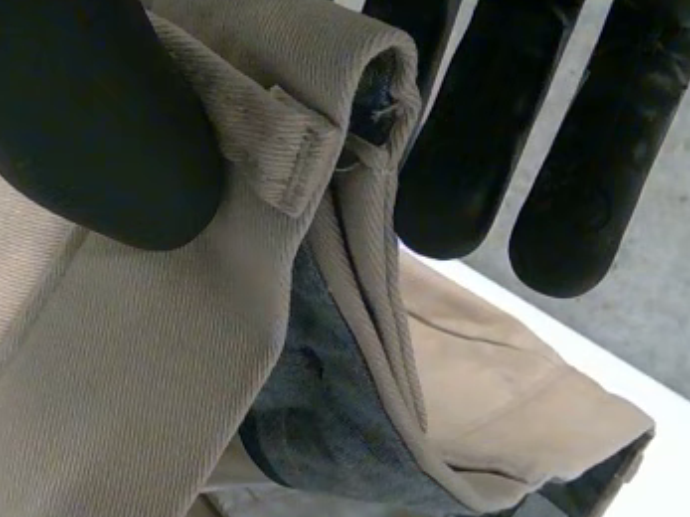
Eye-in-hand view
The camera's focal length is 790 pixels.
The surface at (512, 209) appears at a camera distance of 70 cm.
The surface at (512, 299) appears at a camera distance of 69 cm.
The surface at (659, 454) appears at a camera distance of 53 cm.
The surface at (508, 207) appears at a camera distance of 69 cm.
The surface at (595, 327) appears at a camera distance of 68 cm.
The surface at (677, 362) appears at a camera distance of 65 cm.
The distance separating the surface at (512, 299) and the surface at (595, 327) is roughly 7 cm.
